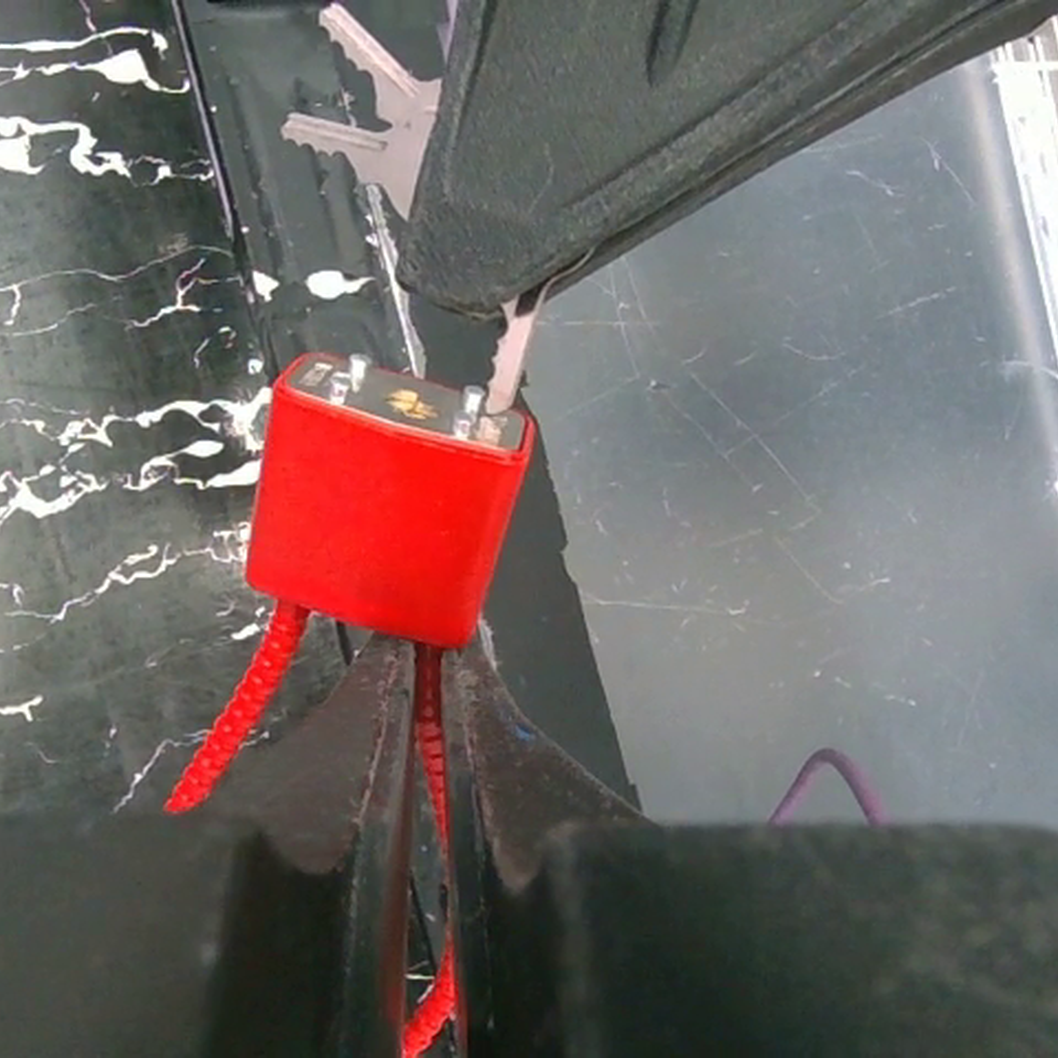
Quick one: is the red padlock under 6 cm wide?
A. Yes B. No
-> A.
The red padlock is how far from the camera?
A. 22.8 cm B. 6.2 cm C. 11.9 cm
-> C.
